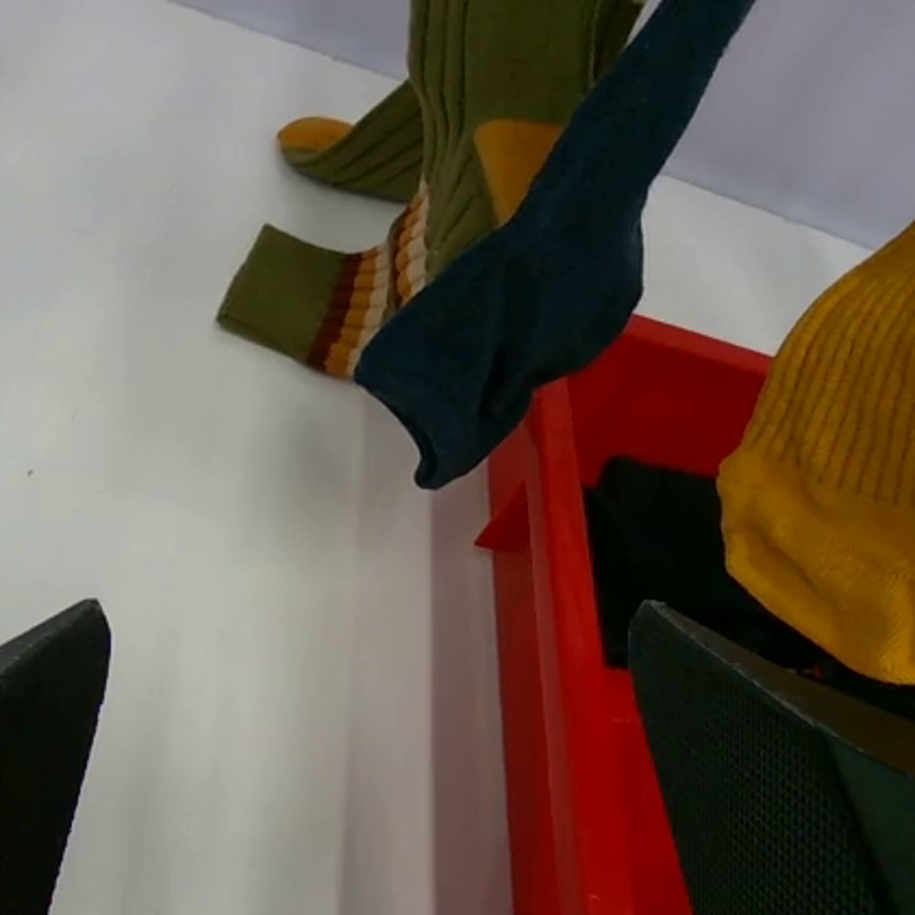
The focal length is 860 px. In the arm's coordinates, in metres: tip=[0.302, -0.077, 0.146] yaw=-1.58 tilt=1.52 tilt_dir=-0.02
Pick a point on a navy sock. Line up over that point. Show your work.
Navy sock: at (542, 294)
Going straight down, the gripper lands at: (232, 840)
Error right in the image ≈ 0.040 m
Error up in the image ≈ 0.094 m
Image right, in the arm's axes = (cos(yaw), sin(yaw)) = (cos(-1.58), sin(-1.58)) = (-0.009, -1.000)
Image up, in the arm's axes = (-sin(yaw), cos(yaw)) = (1.000, -0.009)
Move = error right × image right + error up × image up = 0.040 × (-0.009, -1.000) + 0.094 × (1.000, -0.009) = (0.094, -0.041) m
Target = tip + move = (0.302, -0.077) + (0.094, -0.041) = (0.396, -0.118) m
Length of the move = √(0.094² + (-0.041)²) = 0.103 m
Lined up before the move (within 0.02 m)? 0.103 ≥ 0.02, so no
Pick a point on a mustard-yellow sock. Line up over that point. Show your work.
Mustard-yellow sock: at (898, 483)
Going straight down, the gripper lands at: (232, 840)
Error right in the image ≈ 0.095 m
Error up in the image ≈ 0.028 m
Image right, in the arm's axes = (cos(yaw), sin(yaw)) = (cos(-1.58), sin(-1.58)) = (-0.009, -1.000)
Image up, in the arm's axes = (-sin(yaw), cos(yaw)) = (1.000, -0.009)
Move = error right × image right + error up × image up = 0.095 × (-0.009, -1.000) + 0.028 × (1.000, -0.009) = (0.027, -0.095) m
Target = tip + move = (0.302, -0.077) + (0.027, -0.095) = (0.329, -0.172) m
Length of the move = √(0.027² + (-0.095)²) = 0.099 m
Lined up before the move (within 0.02 m)? 0.099 ≥ 0.02, so no
